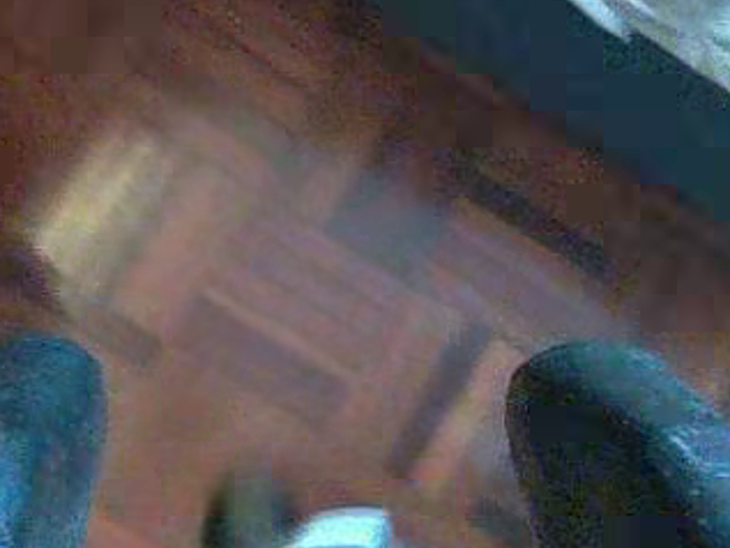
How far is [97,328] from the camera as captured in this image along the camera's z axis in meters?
0.621

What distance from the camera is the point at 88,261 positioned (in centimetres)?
62.2

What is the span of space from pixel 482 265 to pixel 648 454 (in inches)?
23.46

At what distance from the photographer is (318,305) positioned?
649 mm

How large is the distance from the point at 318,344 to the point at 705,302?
28.0cm

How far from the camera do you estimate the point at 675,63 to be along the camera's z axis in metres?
0.529

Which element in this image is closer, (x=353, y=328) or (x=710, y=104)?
(x=710, y=104)

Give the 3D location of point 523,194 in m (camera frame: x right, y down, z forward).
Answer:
(0.109, -0.054, 0.678)

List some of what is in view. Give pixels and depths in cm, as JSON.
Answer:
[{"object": "parquet floor", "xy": [259, 242], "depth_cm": 64.4}]

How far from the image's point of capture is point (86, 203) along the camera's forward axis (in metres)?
0.624

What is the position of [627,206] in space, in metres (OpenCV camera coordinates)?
(0.182, -0.046, 0.690)

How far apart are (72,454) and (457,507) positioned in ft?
1.983

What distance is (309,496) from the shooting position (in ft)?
2.097

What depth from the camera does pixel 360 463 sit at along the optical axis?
2.124 feet

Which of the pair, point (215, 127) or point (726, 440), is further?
point (215, 127)

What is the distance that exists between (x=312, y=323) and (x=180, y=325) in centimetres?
9.1

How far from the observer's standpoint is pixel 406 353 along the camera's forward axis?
65.8 centimetres
